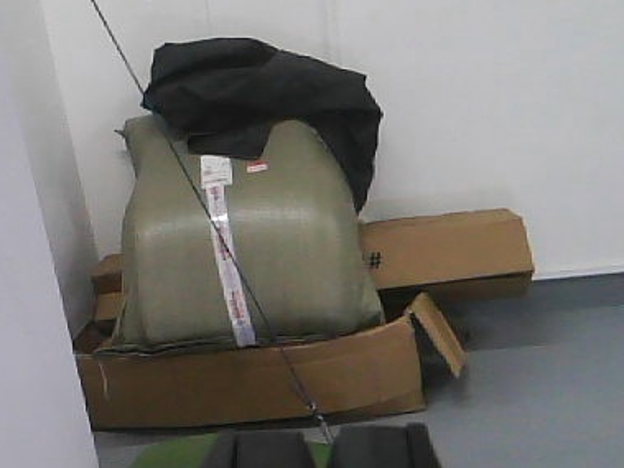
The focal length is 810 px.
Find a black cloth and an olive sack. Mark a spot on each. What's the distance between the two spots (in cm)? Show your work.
Black cloth: pixel (262, 83), depth: about 205.7 cm
Olive sack: pixel (246, 233), depth: about 192.4 cm
Offset in the image plane: about 38.7 cm
Depth offset = 205.7 - 192.4 = 13.3 cm
Distance = sqrt(offset in the image plane^2 + depth offset^2) = sqrt(38.7^2 + 13.3^2) = 40.9 cm
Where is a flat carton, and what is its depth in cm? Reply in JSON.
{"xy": [443, 248], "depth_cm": 220.3}
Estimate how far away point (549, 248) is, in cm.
249.7
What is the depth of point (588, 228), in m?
2.470
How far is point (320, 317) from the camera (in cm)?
190.3
